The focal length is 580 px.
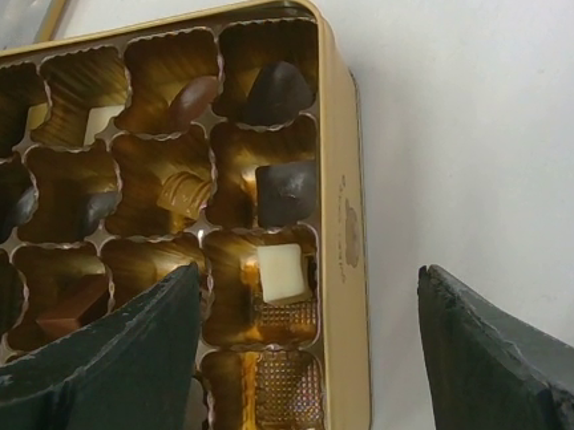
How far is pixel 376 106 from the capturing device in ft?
0.845

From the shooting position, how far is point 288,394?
9.36 inches

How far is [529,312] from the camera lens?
21.8 centimetres

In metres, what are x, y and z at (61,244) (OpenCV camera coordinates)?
(-0.091, 0.012, 0.237)

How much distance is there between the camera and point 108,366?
8.4 centimetres

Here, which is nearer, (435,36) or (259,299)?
(259,299)

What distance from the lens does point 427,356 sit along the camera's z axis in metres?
0.135

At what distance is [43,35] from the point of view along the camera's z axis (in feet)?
1.079

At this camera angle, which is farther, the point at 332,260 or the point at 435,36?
the point at 435,36

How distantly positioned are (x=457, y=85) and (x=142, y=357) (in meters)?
0.197

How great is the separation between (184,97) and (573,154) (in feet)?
0.545

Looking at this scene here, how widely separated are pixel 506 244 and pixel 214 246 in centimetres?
11.5

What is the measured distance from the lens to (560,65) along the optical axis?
235 millimetres

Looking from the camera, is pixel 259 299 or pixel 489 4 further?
pixel 489 4

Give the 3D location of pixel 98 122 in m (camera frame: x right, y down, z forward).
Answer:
(-0.089, -0.044, 0.277)

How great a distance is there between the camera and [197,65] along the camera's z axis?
0.250 metres

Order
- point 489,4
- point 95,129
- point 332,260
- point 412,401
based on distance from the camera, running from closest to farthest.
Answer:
1. point 332,260
2. point 412,401
3. point 489,4
4. point 95,129

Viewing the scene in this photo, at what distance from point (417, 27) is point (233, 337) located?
16.1 centimetres

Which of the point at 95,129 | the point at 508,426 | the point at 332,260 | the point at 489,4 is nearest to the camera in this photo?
the point at 508,426

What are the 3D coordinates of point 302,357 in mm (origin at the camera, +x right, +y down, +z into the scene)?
(7, 60, 240)

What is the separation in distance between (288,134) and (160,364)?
132 mm

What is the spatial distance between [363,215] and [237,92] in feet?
0.246

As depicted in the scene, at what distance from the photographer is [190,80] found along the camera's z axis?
0.846 ft
